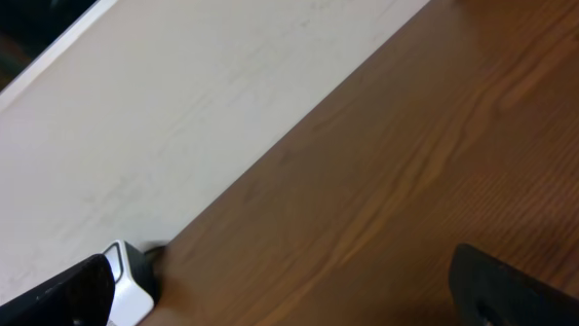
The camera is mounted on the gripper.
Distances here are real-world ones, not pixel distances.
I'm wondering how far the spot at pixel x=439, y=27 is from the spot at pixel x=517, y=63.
Around 212 mm.
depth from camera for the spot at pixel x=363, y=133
Around 472 mm.
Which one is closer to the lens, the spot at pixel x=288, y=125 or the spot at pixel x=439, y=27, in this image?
The spot at pixel x=439, y=27.
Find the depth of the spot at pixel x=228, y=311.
Around 385 mm.
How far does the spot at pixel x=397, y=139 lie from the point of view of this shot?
Around 415 mm.
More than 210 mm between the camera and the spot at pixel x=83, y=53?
Yes.
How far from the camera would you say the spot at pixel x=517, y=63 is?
Around 377 mm.
